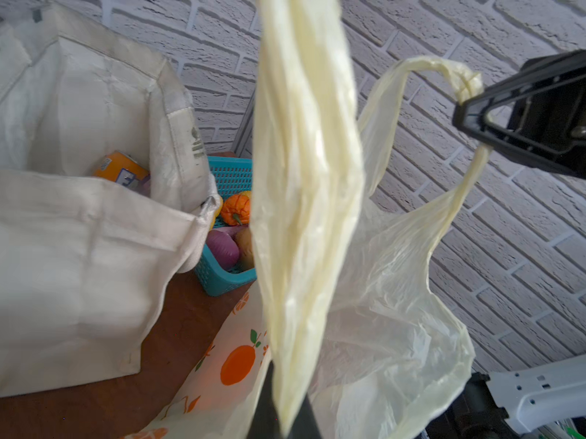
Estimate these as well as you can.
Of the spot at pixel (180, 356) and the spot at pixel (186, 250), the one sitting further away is the spot at pixel (180, 356).
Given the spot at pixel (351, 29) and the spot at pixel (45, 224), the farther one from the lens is the spot at pixel (351, 29).
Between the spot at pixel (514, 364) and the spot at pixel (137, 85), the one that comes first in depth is the spot at pixel (137, 85).
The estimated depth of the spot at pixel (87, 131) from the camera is 352 millimeters.
